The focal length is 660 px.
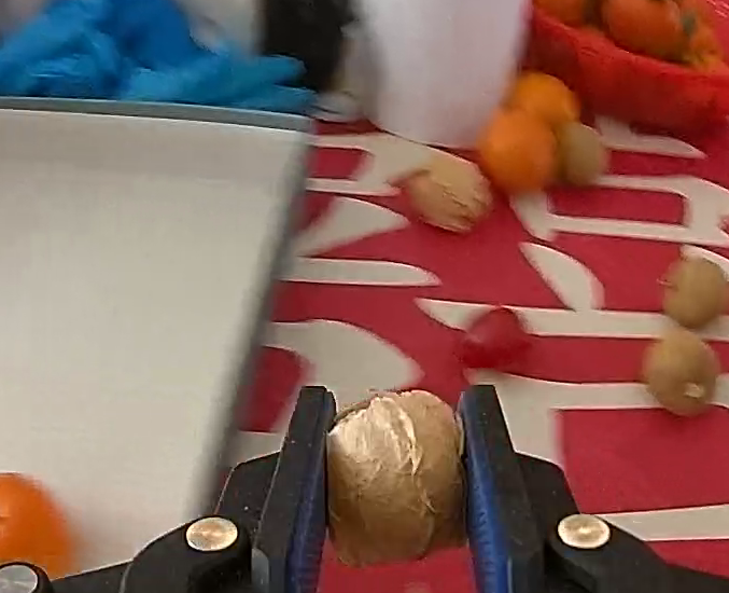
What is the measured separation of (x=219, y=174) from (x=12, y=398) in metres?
0.12

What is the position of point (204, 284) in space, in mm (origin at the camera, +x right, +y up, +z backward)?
(-58, 4, -236)

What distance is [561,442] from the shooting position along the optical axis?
19.9 cm

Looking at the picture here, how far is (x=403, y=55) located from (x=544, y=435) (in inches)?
6.58

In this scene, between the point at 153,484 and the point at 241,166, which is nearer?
the point at 153,484

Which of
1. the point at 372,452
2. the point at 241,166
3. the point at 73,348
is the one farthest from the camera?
the point at 241,166

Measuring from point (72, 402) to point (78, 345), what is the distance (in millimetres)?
23

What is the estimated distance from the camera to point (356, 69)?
11.57 inches

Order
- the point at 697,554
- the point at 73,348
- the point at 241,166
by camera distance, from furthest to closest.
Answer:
the point at 241,166, the point at 73,348, the point at 697,554

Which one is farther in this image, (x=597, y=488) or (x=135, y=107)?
(x=135, y=107)

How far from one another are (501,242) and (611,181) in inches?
2.80

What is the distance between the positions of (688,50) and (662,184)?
0.291 ft

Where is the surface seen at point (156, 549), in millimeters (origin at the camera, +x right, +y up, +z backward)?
(-26, -32, -76)

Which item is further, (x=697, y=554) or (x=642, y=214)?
(x=642, y=214)

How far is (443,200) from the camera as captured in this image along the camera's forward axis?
25.0 cm

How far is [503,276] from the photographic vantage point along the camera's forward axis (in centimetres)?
24.5

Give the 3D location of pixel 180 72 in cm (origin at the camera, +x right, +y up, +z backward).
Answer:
(-8.2, 9.6, -27.1)

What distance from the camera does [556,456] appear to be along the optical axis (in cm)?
19.6

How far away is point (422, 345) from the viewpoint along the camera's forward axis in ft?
0.74

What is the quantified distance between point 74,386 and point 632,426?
18.4 cm

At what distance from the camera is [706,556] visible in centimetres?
17.0

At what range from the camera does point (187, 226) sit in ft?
0.84

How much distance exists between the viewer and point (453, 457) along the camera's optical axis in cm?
10.2
